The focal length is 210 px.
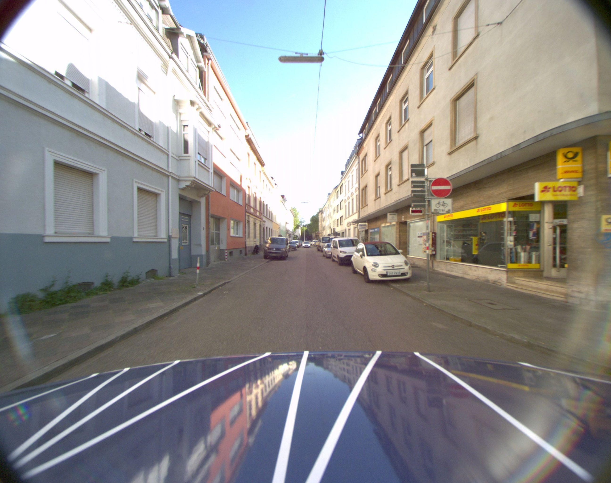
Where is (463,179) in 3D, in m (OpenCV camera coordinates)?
(5.22, -2.12, 7.14)

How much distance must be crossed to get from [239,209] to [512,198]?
16768mm

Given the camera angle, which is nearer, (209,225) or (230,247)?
(209,225)

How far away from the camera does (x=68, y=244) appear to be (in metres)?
5.19

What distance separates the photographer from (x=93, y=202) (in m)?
5.94

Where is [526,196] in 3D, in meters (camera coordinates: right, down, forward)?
(5.92, -1.27, 5.77)

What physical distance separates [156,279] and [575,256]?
12.2 meters

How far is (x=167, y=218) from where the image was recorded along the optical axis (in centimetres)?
890

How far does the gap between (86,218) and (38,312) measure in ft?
8.32

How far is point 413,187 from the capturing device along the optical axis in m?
6.07

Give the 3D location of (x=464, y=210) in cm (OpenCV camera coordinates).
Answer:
(593, -123, 807)

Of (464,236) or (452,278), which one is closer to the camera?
(452,278)

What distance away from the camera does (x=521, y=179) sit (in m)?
5.94

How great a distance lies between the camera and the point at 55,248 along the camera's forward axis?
194 inches

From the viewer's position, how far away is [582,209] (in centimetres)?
458

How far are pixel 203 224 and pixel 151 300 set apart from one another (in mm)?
6678

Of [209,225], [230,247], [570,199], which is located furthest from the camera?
[230,247]

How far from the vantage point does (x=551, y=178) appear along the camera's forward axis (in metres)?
5.19

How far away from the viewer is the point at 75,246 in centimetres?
535

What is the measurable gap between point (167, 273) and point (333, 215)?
144ft

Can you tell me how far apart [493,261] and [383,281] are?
3921mm

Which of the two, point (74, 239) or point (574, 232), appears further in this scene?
point (74, 239)

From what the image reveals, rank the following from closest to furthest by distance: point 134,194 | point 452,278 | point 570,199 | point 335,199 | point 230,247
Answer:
point 570,199, point 134,194, point 452,278, point 230,247, point 335,199
